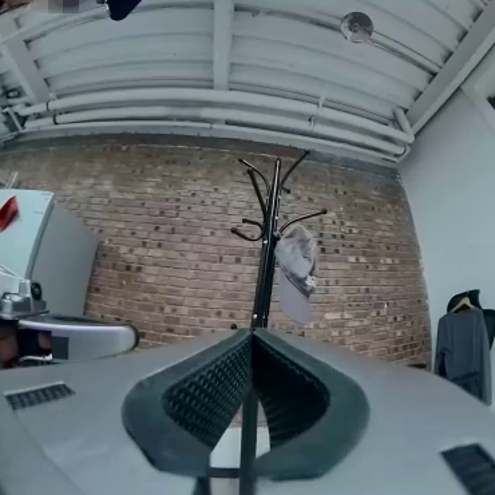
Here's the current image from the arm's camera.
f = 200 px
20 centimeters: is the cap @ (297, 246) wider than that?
nope
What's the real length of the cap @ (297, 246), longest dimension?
It comes to about 26.6 centimeters.
